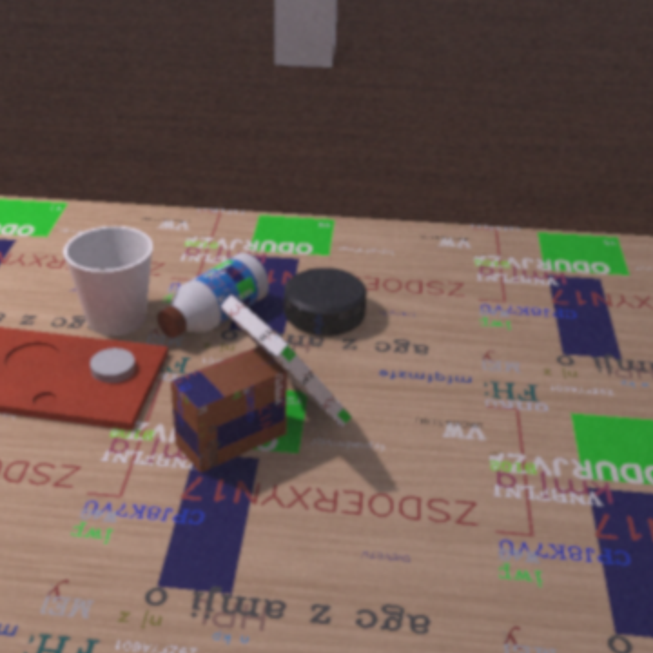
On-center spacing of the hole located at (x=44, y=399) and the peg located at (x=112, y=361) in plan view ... 0.073 m
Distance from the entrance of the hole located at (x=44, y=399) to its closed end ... 0.004 m
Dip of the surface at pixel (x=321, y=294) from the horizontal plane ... 0°
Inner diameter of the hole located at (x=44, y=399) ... 0.022 m
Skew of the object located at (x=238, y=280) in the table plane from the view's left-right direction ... 51°
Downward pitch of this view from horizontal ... 35°
